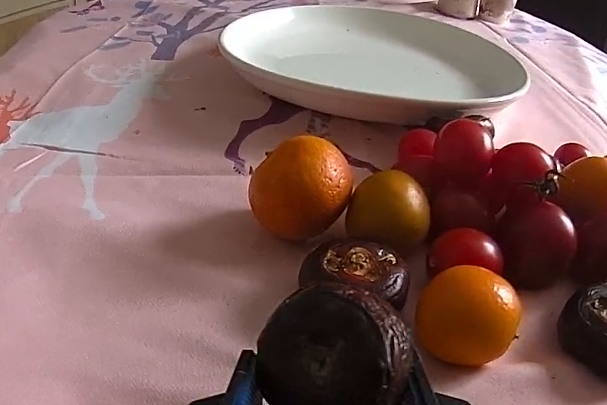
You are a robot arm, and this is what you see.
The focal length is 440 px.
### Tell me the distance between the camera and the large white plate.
Around 37.1 cm.

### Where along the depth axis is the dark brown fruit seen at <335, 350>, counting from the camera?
Estimated at 10.2 cm.

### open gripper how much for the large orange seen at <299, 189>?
About 4.5 cm, judging by the image.

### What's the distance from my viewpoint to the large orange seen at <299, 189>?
The depth is 17.5 cm.

